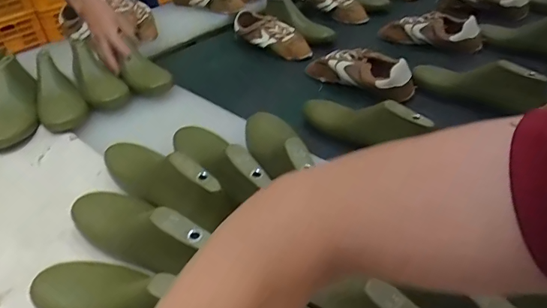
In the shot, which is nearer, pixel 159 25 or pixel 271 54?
pixel 271 54

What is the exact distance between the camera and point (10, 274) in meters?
0.515

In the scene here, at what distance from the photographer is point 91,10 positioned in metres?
0.888

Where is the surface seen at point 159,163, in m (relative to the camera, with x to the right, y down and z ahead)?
(-0.161, 0.013, 0.595)

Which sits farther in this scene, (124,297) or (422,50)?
(422,50)

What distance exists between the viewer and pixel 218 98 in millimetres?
1035

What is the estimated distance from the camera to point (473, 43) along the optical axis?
3.529 ft

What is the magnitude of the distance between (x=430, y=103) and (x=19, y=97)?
82.8cm

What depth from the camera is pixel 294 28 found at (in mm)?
1139

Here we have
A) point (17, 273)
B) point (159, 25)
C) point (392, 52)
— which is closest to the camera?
point (17, 273)

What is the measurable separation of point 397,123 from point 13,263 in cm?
58.2

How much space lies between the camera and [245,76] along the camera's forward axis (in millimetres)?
1024

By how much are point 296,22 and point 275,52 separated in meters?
0.142

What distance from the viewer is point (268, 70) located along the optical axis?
1.026m

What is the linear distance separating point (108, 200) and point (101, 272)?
11.5cm

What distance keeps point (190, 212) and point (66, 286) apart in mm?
158

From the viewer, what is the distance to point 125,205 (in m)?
0.549

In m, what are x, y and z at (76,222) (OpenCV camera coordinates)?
(-0.255, 0.089, 0.546)

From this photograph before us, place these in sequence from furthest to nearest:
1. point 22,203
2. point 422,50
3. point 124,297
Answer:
1. point 422,50
2. point 22,203
3. point 124,297

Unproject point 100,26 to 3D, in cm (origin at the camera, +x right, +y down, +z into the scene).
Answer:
(-36.0, -26.6, 88.0)

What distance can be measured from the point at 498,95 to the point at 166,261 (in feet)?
2.325

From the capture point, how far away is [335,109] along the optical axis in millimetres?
747

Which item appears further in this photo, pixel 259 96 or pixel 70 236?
pixel 259 96
